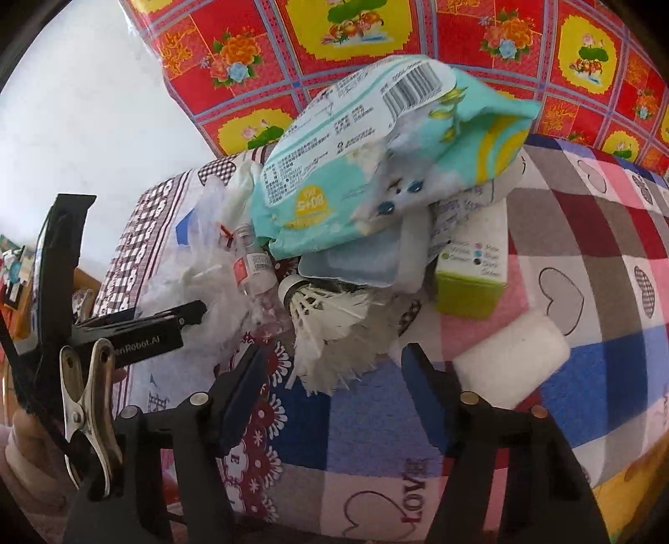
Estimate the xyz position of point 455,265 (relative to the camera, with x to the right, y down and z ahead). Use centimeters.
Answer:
(6.4, -1.0, 12.9)

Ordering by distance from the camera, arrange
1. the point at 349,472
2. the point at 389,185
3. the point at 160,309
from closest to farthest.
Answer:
the point at 389,185 < the point at 349,472 < the point at 160,309

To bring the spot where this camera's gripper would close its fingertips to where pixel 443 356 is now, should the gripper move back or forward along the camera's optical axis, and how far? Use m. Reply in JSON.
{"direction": "forward", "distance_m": 0.030}

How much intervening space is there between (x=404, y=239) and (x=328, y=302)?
5.4cm

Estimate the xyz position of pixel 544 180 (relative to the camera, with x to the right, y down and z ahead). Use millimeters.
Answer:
(226, -111, 195)

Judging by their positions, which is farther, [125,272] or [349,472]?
[125,272]

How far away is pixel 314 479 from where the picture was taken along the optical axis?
13.8cm

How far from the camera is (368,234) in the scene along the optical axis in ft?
0.410

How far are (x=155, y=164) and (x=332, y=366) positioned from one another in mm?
415

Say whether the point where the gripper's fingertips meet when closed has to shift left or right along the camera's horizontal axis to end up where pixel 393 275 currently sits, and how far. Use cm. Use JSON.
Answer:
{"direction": "right", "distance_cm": 2.8}

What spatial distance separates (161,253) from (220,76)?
22.2cm

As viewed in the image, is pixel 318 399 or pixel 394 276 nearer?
pixel 394 276

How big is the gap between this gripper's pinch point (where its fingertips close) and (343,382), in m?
0.041

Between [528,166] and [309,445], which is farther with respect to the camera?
[528,166]

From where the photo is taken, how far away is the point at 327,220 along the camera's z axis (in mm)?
143

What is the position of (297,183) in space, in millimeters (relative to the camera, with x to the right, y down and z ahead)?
(-28, -73, 178)

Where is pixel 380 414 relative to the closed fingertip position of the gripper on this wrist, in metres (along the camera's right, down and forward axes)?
(0.028, 0.048, 0.022)

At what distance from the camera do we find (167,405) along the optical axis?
18.0 cm

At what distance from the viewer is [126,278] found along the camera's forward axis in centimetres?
26.5

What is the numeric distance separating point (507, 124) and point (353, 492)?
8.96 inches

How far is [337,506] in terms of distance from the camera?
12.6 centimetres

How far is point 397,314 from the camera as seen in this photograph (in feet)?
0.584

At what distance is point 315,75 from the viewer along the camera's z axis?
0.697ft

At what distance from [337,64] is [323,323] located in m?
0.260

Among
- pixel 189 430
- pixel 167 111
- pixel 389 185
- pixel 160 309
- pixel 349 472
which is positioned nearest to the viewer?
pixel 189 430

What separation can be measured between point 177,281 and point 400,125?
212 mm

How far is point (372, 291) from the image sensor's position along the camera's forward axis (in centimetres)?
14.1
